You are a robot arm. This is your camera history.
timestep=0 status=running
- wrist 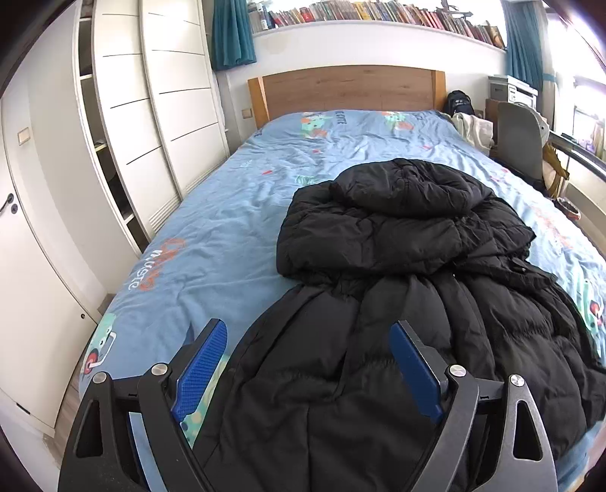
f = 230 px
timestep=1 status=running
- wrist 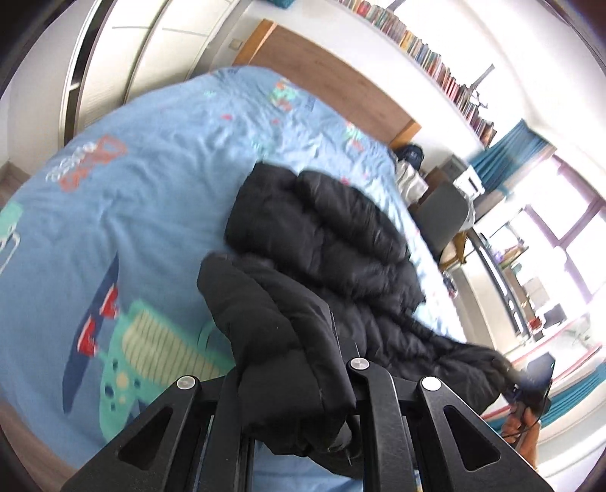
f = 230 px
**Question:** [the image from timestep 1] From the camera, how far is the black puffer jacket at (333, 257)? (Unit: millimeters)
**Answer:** I'd say 394 mm.

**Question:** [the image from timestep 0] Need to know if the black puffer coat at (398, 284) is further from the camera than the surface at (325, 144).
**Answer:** No

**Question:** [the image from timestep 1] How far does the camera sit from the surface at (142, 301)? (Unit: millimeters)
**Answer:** Approximately 246 mm.

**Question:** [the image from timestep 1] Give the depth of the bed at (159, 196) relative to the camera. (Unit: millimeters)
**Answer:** Roughly 347 mm.

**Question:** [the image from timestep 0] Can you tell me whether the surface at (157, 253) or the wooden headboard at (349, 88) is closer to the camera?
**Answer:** The surface at (157, 253), by the look of it.

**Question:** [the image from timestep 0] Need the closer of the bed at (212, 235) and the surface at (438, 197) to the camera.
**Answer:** Should be the surface at (438, 197).

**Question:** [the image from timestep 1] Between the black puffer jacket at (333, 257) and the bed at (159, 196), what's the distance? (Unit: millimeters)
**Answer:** It comes to 333 mm.

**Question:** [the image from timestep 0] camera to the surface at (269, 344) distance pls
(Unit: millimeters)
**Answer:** Estimated at 256 mm.

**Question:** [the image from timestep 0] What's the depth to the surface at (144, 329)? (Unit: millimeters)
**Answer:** 350 mm, roughly.

